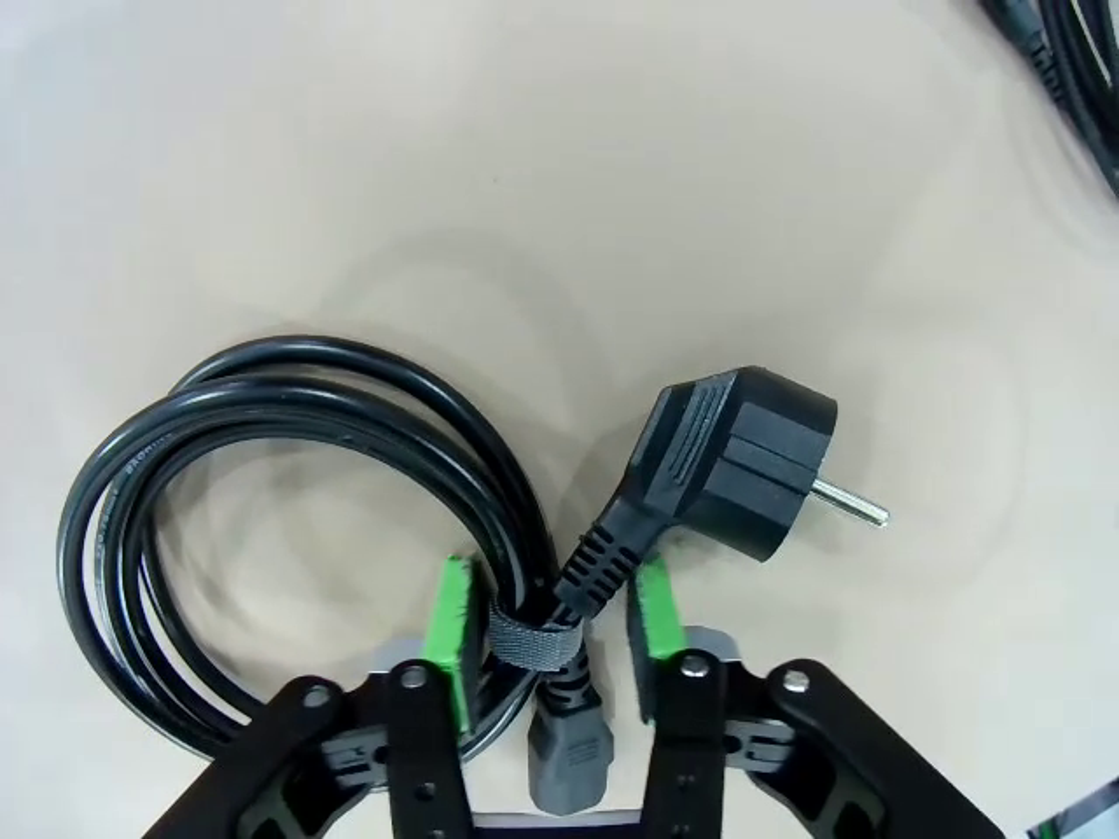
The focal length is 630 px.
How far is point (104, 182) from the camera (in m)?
0.119
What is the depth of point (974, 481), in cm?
15.5
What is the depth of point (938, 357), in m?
0.143
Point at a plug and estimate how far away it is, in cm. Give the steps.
Position in the image: (731, 444)
Opposite edges: (669, 387), (718, 540)
Size in pixels = sqrt((718 - 669)**2 + (540 - 387)**2) = 161 px
Actual size ~ 3.2 cm
Depth = focal length * actual size / size in pixels = 630 * 3.2 / 161 = 12.5 cm
